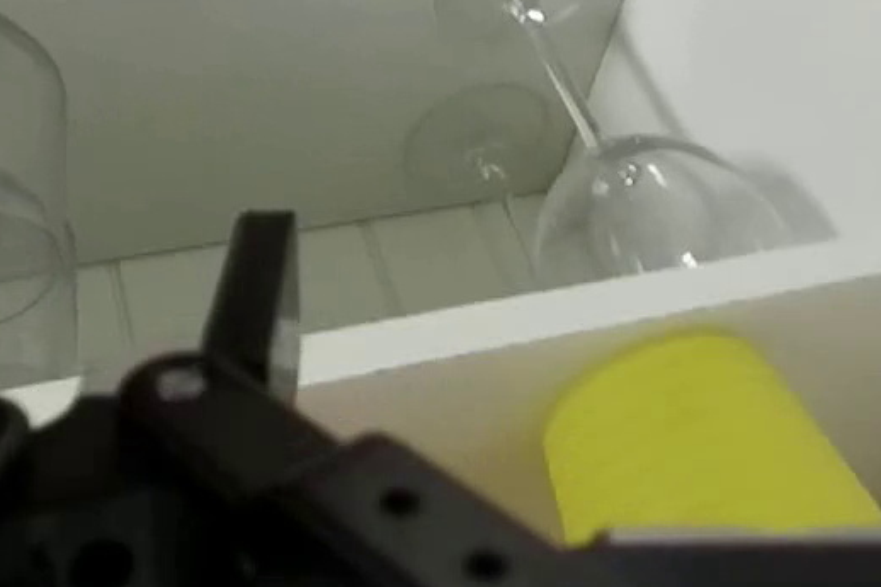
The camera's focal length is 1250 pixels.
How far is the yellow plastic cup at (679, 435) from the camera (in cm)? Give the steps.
Physical span ~ 6.1 cm
Edge pixels: (544, 442), (818, 429)
Span in pixels = sqrt((818 - 544)**2 + (442 - 429)**2) = 274 px
Depth = focal length * physical span / span in pixels = 1250 * 6.1 / 274 = 27.8 cm
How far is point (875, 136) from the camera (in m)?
0.44
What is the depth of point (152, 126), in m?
0.55
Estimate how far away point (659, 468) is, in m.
0.27
